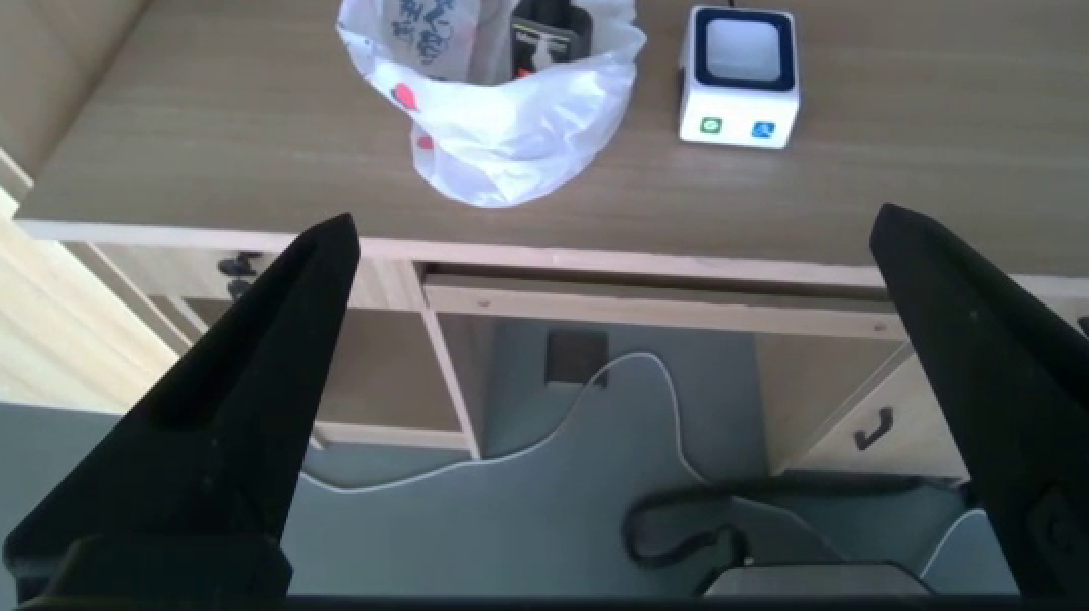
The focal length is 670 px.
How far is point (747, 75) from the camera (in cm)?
56.5
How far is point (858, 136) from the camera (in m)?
0.607
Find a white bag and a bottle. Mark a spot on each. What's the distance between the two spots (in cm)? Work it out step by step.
White bag: at (507, 136), depth ~ 50.2 cm
Bottle: at (547, 23), depth ~ 52.8 cm
Difference across the image ~ 10.0 cm
Depth difference = 52.8 - 50.2 = 2.6 cm
Total distance = sqrt(difference across the image**2 + depth difference**2) = sqrt(10.0**2 + 2.6**2) = 10.3 cm
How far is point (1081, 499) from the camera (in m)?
0.078
